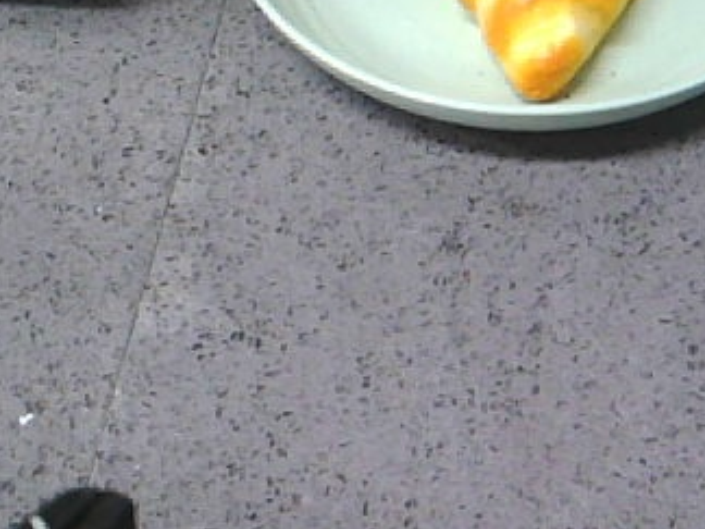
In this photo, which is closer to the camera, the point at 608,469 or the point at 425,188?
the point at 608,469

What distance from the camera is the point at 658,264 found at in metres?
0.289

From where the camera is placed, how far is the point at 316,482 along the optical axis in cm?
26.8

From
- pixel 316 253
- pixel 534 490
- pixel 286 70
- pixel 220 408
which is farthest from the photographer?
pixel 286 70

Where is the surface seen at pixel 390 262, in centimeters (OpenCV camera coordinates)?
(1.1, -0.1, 30.1)

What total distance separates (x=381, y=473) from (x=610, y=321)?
0.073 meters

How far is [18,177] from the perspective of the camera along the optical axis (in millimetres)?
332

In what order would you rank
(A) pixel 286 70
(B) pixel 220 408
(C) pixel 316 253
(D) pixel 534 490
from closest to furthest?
(D) pixel 534 490 → (B) pixel 220 408 → (C) pixel 316 253 → (A) pixel 286 70

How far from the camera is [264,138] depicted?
33.1 cm

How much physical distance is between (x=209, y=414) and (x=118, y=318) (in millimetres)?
41

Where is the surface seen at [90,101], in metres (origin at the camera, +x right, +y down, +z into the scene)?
(-0.081, -0.051, 0.347)

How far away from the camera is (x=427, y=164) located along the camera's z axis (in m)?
0.319

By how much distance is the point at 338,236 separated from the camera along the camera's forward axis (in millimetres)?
308

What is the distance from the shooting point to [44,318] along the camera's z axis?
304mm

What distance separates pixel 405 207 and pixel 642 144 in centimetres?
7.4

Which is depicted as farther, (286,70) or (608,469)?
(286,70)

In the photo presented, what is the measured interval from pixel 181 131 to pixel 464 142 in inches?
3.42

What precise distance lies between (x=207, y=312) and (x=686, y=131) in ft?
0.492

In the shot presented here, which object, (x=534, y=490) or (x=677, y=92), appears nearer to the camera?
(x=534, y=490)

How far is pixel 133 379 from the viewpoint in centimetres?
29.0

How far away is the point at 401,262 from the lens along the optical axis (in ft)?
0.985

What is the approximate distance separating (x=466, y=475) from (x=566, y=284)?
62 mm

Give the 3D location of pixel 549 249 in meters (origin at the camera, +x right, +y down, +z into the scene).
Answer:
(0.055, -0.004, 0.297)
